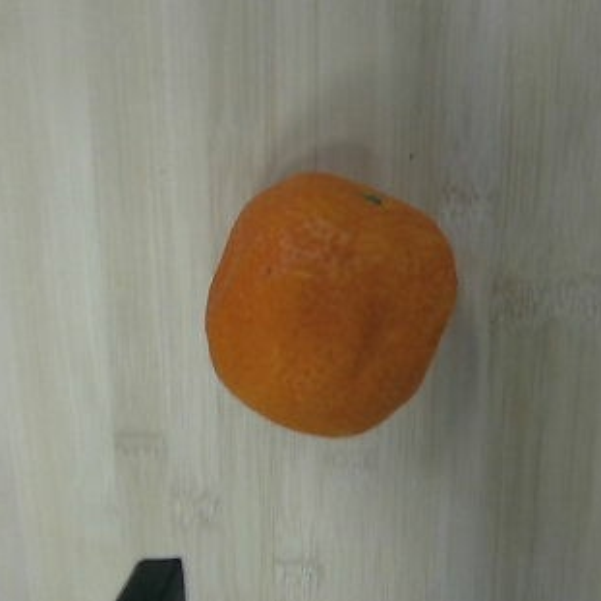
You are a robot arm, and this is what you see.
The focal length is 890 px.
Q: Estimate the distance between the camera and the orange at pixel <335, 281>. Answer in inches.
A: 8.2 in.
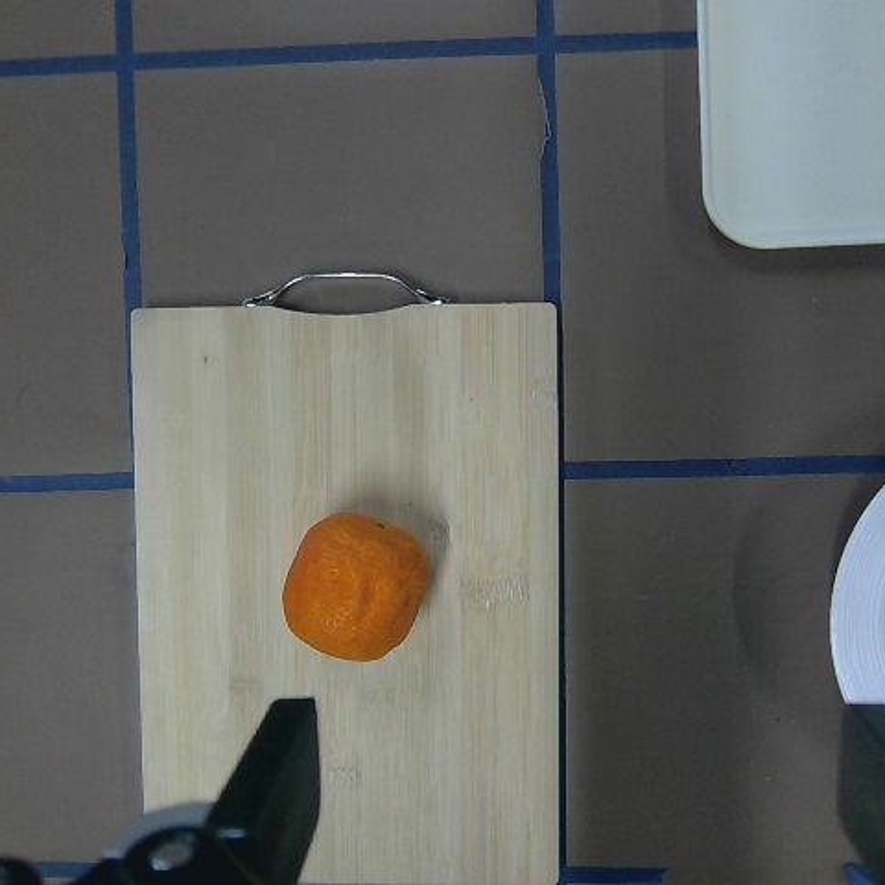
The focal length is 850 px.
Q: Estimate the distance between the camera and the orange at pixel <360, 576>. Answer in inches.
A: 16.8 in.
